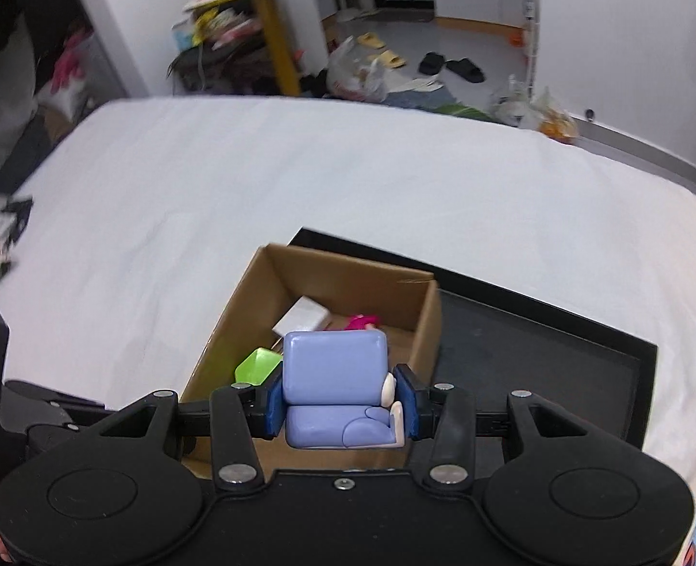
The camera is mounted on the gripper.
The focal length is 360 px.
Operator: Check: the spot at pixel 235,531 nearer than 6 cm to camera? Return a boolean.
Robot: True
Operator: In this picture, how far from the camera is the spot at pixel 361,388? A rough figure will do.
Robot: Approximately 11 cm.
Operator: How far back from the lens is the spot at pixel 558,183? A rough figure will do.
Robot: Approximately 44 cm.
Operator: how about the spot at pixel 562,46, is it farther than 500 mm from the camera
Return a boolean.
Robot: True
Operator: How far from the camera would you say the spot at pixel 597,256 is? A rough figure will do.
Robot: Approximately 36 cm.
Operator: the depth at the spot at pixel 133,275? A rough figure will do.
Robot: Approximately 47 cm.
